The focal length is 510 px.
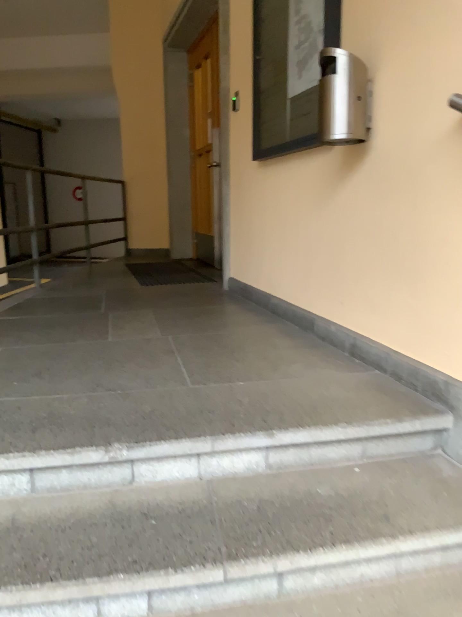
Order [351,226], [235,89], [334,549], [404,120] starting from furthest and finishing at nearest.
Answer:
[235,89]
[351,226]
[404,120]
[334,549]

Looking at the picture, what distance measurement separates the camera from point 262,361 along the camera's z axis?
2.11 meters

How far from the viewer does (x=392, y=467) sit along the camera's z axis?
5.04ft

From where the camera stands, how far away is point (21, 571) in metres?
1.13

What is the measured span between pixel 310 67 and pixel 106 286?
7.62ft

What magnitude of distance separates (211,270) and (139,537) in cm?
385

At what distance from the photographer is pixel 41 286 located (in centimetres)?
403

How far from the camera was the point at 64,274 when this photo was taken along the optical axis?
4.68 meters

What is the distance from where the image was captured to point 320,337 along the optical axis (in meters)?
2.39

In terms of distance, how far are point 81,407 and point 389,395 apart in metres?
1.01

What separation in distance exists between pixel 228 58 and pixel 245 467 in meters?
2.97

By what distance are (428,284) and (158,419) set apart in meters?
0.97

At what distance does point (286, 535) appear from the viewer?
1.24 m

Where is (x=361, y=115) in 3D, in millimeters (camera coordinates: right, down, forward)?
(475, -674, 1869)

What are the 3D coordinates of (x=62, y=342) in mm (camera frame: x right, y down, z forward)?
(-787, 190, 2418)

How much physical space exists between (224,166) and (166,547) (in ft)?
9.74

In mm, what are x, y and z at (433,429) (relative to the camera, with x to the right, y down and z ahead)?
(610, 382, 1546)

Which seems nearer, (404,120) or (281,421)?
(281,421)

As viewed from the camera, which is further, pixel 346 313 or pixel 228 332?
pixel 228 332

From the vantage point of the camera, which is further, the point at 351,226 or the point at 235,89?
the point at 235,89

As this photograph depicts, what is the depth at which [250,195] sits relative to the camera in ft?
11.5

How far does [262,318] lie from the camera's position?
293 cm

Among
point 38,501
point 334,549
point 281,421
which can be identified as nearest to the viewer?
point 334,549
